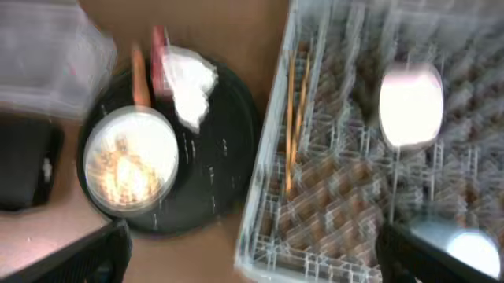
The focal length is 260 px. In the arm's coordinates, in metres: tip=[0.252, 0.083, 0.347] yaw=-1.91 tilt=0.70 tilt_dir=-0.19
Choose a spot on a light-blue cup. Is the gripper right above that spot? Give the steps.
Light-blue cup: at (472, 248)
Where the gripper would land: (275, 215)
Offset right in the picture ≈ 0.249 m
Offset up in the picture ≈ -0.036 m
Picture right, in the arm's axes = (cos(yaw), sin(yaw)) = (cos(-1.91), sin(-1.91)) = (-0.333, -0.943)
Picture up, in the arm's axes = (-sin(yaw), cos(yaw)) = (0.943, -0.333)
Move = offset right × picture right + offset up × picture up = 0.249 × (-0.333, -0.943) + (-0.036) × (0.943, -0.333) = (-0.117, -0.223) m
New position = tip + move = (0.252, 0.083) + (-0.117, -0.223) = (0.135, -0.140) m
Distance to move = √((-0.117)² + (-0.223)²) = 0.252 m
Lined up (within 0.02 m)? 0.252 ≥ 0.02, so no
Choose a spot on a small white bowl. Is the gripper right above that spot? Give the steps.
Small white bowl: at (409, 106)
Where the gripper would land: (275, 215)
Offset right in the picture ≈ 0.190 m
Offset up in the picture ≈ 0.148 m
Picture right, in the arm's axes = (cos(yaw), sin(yaw)) = (cos(-1.91), sin(-1.91)) = (-0.333, -0.943)
Picture up, in the arm's axes = (-sin(yaw), cos(yaw)) = (0.943, -0.333)
Move = offset right × picture right + offset up × picture up = 0.190 × (-0.333, -0.943) + 0.148 × (0.943, -0.333) = (0.076, -0.228) m
New position = tip + move = (0.252, 0.083) + (0.076, -0.228) = (0.328, -0.145) m
Distance to move = √(0.076² + (-0.228)²) = 0.240 m
Lined up (within 0.02 m)? 0.240 ≥ 0.02, so no
